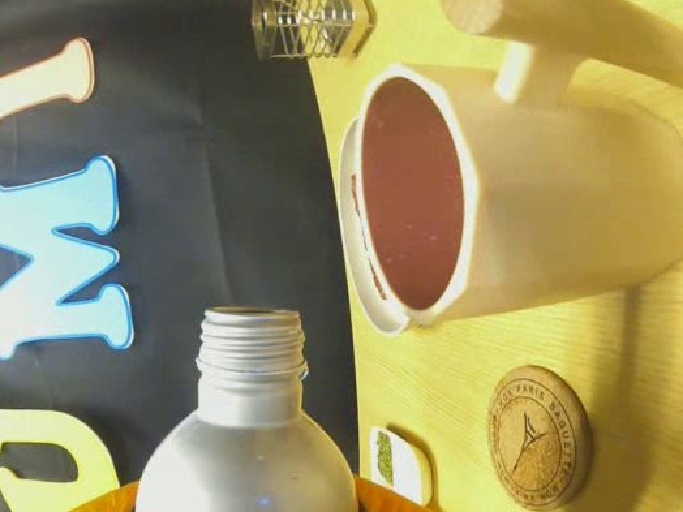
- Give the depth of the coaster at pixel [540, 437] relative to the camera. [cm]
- approx. 19.0 centimetres
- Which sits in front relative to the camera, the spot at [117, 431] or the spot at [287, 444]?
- the spot at [287, 444]
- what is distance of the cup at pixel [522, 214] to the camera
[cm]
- approx. 9.0 centimetres
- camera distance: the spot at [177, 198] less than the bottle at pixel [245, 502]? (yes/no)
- no
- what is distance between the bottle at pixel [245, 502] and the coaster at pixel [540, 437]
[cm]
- approx. 17.4 centimetres
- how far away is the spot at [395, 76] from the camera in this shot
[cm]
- approx. 10.5 centimetres
